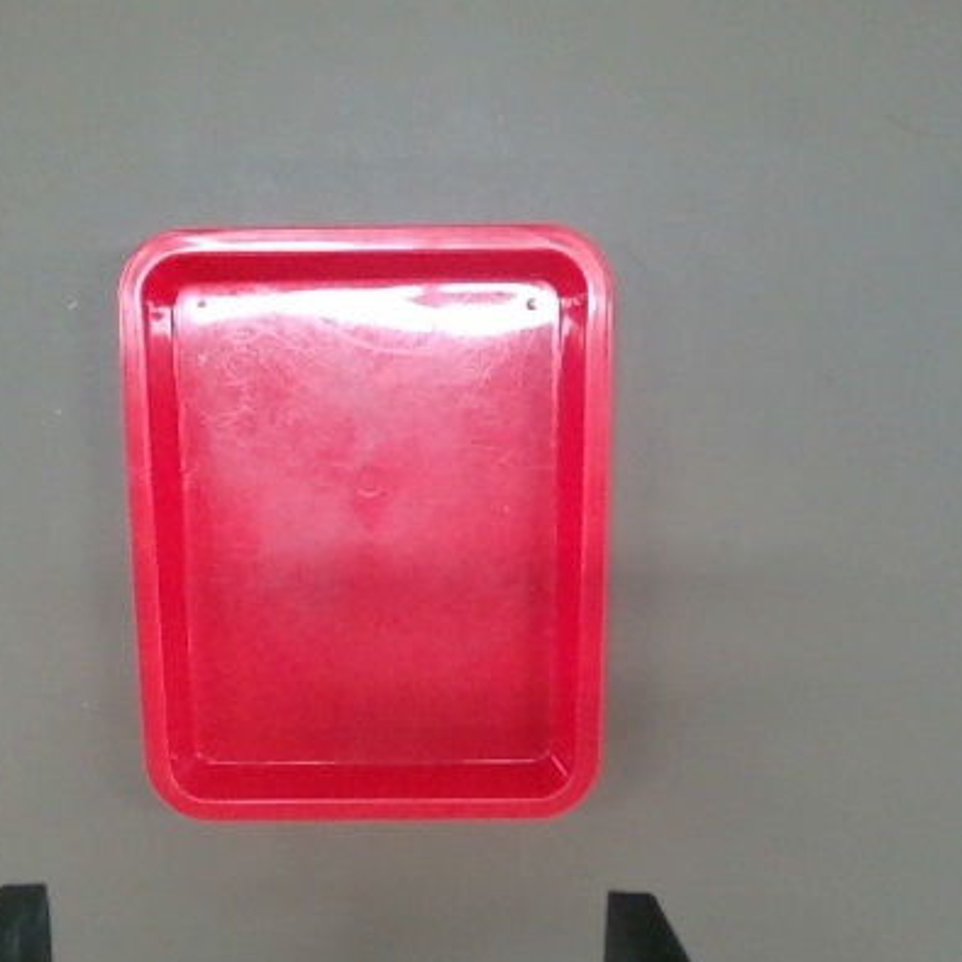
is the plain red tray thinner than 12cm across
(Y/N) N
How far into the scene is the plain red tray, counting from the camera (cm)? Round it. 53cm
